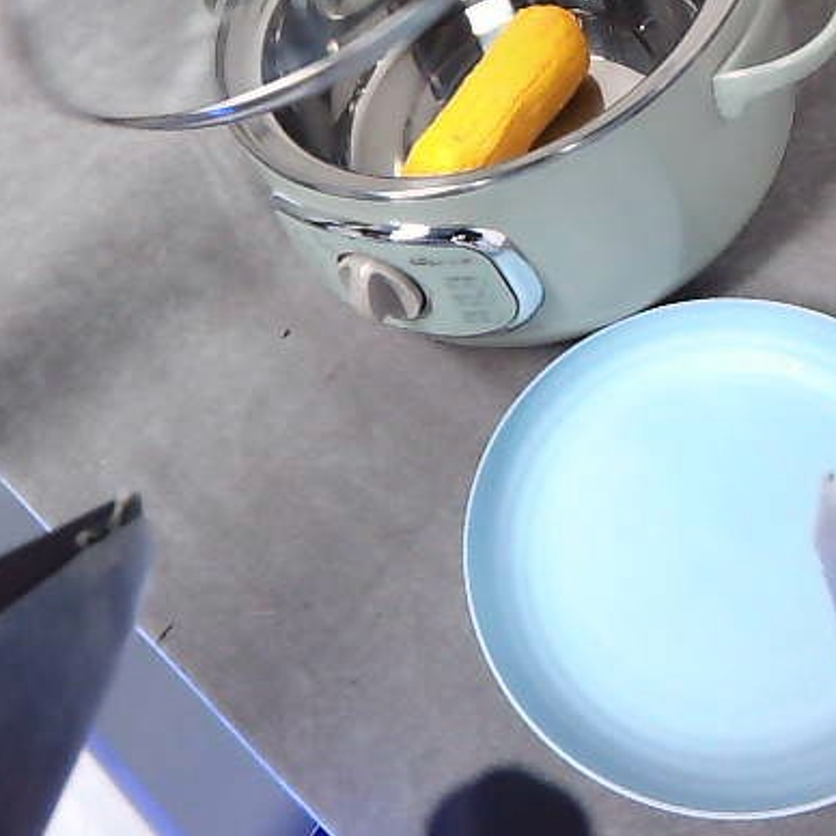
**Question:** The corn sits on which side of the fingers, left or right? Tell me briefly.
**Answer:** My answer: right.

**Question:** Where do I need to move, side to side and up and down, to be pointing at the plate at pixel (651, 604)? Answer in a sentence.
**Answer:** Adjust 6.3 centimeters right and 16.5 centimeters down.

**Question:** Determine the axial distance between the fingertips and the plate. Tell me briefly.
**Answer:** About 20.2 centimeters.

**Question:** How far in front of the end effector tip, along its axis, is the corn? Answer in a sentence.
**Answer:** I'd say 33.2 centimeters.

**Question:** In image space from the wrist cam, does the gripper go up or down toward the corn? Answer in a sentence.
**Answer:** Shift up.

